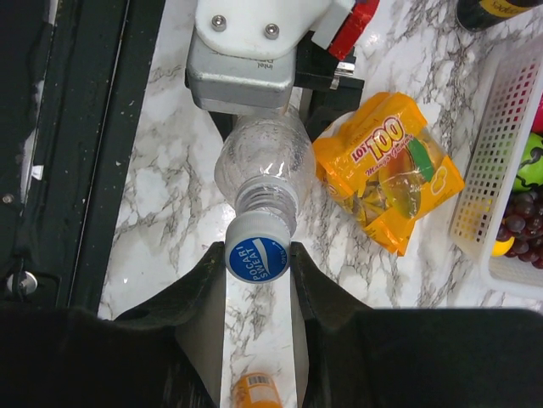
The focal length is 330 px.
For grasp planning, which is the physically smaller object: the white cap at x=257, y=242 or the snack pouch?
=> the white cap
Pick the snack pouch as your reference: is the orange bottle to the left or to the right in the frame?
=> left
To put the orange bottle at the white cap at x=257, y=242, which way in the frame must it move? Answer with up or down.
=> up
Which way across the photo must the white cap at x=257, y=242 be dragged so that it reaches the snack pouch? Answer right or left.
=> right
